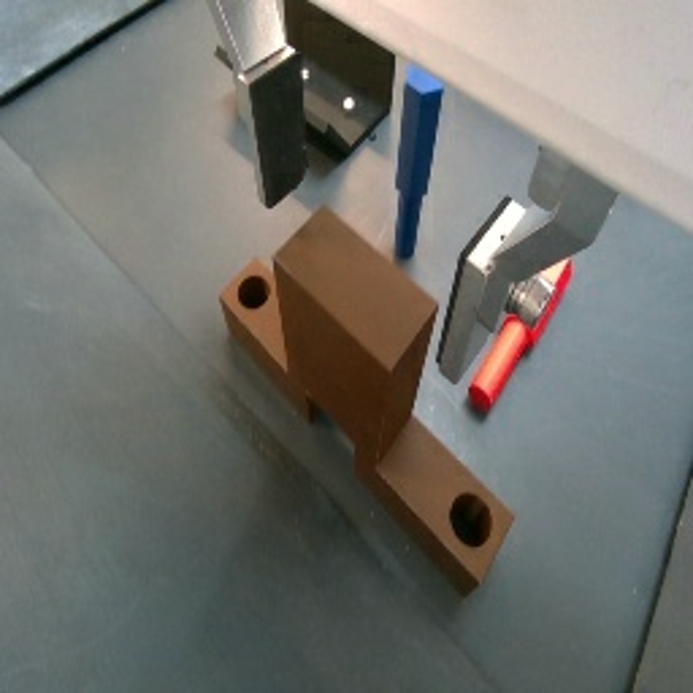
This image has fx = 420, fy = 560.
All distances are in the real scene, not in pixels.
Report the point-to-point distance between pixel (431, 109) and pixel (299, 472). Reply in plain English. roughly 15.9 cm
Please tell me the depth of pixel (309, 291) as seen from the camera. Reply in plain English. Roughly 16.1 cm from the viewpoint.
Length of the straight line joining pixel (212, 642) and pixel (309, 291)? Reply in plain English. Roughly 9.6 cm in a straight line.
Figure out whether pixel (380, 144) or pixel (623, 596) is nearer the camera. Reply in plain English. Going with pixel (623, 596).
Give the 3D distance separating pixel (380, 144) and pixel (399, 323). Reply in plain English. They're about 22.6 cm apart.
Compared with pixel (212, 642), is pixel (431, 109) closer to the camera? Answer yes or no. no
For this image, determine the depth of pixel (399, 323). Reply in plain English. It's about 15.5 cm away.
